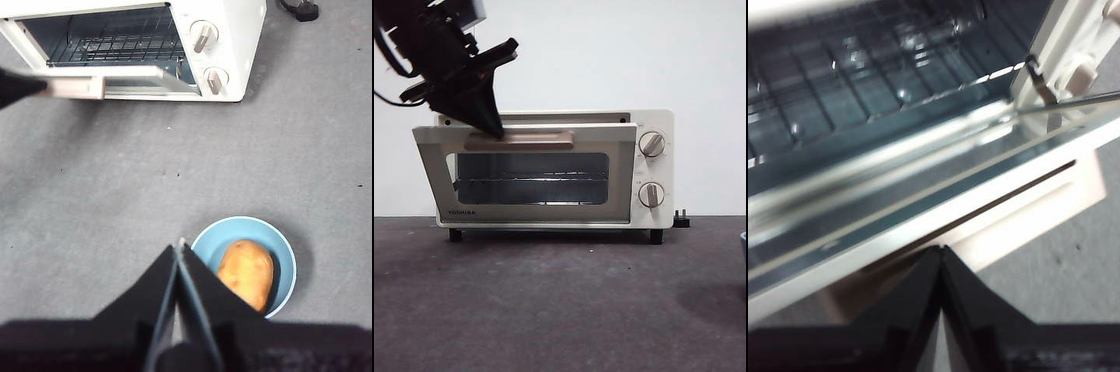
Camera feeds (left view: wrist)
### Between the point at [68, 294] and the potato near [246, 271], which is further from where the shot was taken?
The point at [68, 294] lies farther out.

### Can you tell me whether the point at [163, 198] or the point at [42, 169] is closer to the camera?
Pretty sure it's the point at [163, 198].

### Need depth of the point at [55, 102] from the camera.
Looks like 69.5 centimeters.

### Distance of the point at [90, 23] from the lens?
59.0 centimeters, roughly.

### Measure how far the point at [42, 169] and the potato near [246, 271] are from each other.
About 41.1 centimeters.

